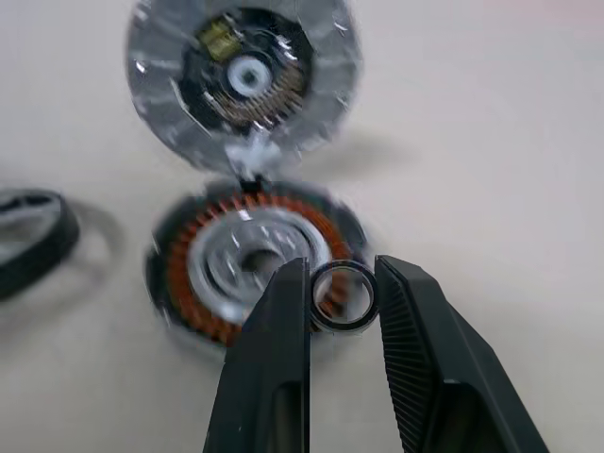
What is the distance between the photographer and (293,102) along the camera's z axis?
0.540ft

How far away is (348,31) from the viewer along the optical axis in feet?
0.48

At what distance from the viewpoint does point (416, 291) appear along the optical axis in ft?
0.25

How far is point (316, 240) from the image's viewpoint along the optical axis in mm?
165

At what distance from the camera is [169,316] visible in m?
0.14

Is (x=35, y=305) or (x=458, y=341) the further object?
(x=35, y=305)

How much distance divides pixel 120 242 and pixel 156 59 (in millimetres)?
94

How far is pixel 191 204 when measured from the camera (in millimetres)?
171

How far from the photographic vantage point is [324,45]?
0.490 ft

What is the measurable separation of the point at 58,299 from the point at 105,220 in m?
0.05

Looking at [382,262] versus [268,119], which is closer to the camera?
[382,262]

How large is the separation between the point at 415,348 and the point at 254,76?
128 mm

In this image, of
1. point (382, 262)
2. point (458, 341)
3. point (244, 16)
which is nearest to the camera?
point (458, 341)

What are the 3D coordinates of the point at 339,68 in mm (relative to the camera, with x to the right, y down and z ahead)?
(18, -67, 157)

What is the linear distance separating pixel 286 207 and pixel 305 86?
0.179 ft

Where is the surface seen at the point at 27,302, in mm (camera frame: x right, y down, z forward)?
(-120, 34, 164)

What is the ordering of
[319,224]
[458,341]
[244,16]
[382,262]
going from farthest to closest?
[319,224]
[244,16]
[382,262]
[458,341]

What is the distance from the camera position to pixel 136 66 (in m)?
0.14

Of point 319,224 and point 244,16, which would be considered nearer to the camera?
point 244,16

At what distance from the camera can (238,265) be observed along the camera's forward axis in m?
0.16

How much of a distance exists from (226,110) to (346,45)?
0.06m

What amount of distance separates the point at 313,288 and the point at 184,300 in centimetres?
6.4

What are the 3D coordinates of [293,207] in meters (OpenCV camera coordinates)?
(-0.002, -0.009, 0.177)
